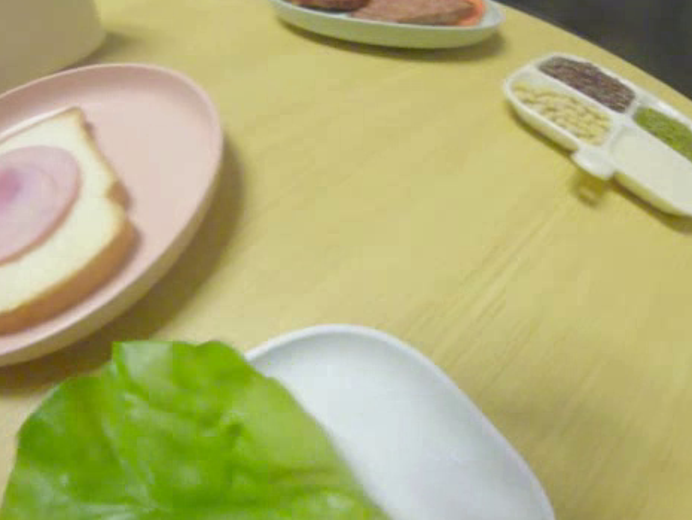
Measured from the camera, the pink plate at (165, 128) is 0.244 m away.
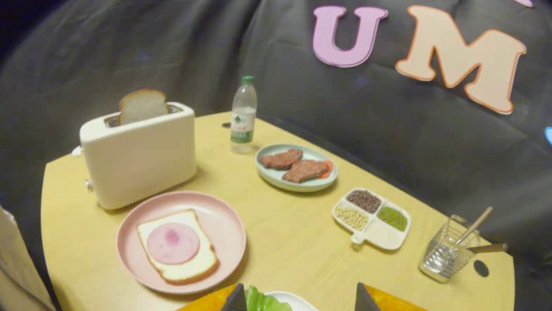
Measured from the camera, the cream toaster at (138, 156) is 0.342 m away.
